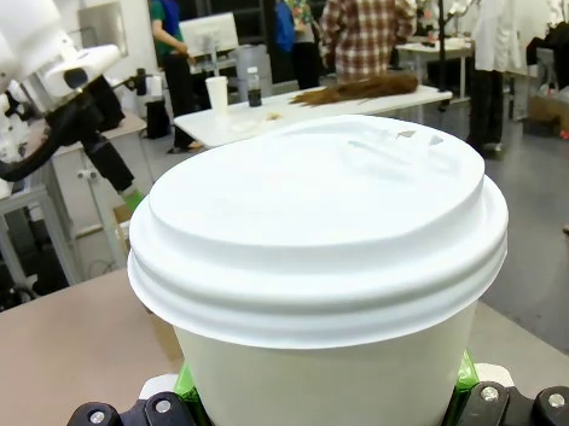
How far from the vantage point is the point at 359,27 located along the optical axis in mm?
2285

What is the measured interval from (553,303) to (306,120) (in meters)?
1.449

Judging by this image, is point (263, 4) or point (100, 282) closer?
point (100, 282)

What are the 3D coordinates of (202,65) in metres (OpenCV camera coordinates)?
(-1.011, -1.801, 5.135)

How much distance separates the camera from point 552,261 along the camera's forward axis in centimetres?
210.1

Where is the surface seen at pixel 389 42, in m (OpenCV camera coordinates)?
(0.601, -0.989, 2.375)

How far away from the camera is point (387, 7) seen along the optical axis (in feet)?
7.473

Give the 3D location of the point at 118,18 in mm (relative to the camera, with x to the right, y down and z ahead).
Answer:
(-2383, -2782, 5593)

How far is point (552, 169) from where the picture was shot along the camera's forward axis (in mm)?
3146

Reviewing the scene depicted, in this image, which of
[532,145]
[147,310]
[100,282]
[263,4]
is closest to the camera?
[147,310]

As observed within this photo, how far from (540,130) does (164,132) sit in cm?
421.2

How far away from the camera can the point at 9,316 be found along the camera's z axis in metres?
0.744

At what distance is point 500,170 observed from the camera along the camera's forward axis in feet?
10.528

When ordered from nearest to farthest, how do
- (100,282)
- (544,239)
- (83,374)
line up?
1. (83,374)
2. (100,282)
3. (544,239)

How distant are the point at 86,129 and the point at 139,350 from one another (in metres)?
0.347

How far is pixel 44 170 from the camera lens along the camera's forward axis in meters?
2.088

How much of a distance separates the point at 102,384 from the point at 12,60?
1.500ft

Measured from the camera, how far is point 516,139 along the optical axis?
3.835 meters

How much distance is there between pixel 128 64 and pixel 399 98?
16.840 feet

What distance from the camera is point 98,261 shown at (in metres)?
2.561

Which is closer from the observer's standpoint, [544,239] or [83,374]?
[83,374]

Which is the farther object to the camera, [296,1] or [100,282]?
[296,1]

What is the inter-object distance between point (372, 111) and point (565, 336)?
1304mm
